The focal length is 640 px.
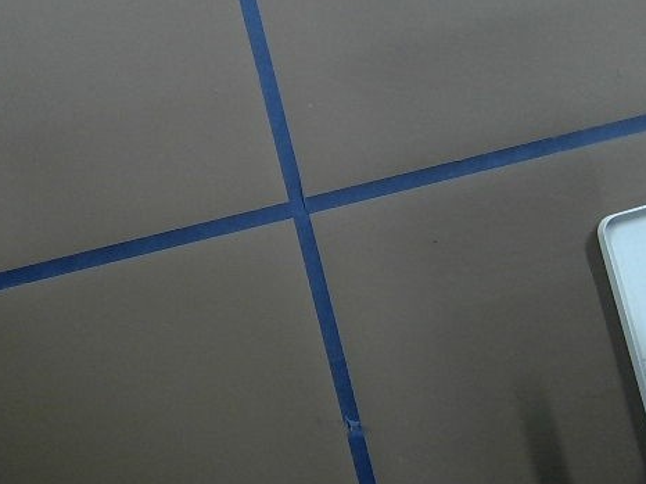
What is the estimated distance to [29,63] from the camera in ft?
1.222

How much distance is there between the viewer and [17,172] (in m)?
0.372

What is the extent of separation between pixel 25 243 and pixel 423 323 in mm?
240

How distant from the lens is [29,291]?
373mm

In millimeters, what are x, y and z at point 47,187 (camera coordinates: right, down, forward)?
(-162, -32, 374)

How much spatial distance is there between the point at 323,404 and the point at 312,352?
0.102ft

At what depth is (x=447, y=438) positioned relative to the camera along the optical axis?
389 mm

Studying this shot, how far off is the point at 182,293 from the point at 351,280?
0.330 feet

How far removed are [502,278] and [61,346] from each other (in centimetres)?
26.4

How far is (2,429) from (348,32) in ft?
1.021

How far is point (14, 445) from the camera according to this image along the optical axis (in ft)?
1.226

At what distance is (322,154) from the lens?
0.383 metres

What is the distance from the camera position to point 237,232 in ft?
1.248

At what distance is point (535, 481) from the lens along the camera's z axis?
39.2 centimetres

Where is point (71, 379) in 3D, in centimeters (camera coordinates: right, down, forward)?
(-14.8, 8.1, 37.5)

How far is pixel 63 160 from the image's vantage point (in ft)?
1.227

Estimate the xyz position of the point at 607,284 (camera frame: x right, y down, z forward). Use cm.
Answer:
(17.0, 2.6, 39.3)

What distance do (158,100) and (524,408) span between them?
0.284 meters
